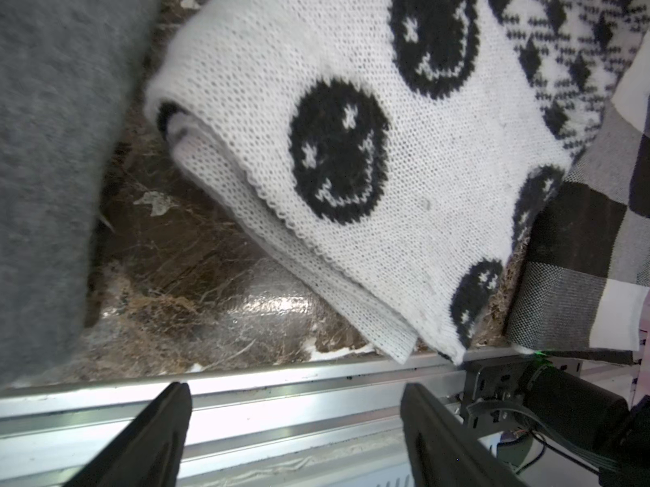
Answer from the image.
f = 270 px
Prompt: Can you tell how far the spot at (421, 138) is from the camera (mm)?
Response: 149 millimeters

Prompt: Which is the far one, the spot at (384, 462) or the spot at (310, 230)?
Response: The spot at (384, 462)

Prompt: What's the distance to the spot at (204, 330) from the camera position (mm)?
Response: 150 millimeters

